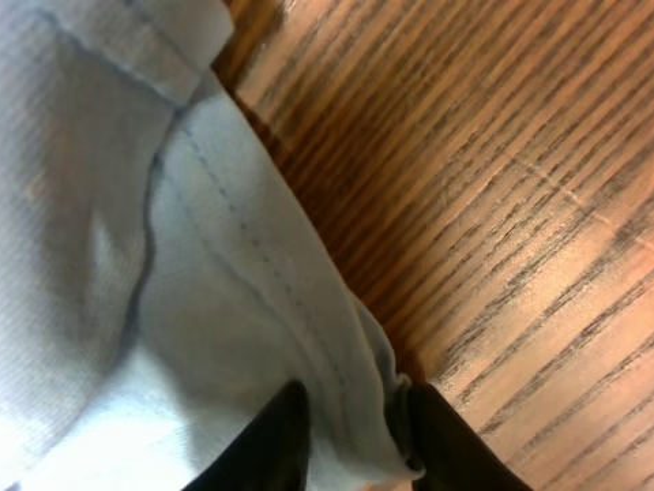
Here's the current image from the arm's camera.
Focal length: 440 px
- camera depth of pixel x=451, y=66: 7 centimetres.
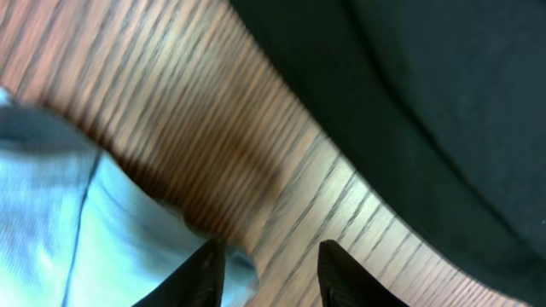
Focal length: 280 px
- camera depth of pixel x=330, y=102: 11 centimetres.
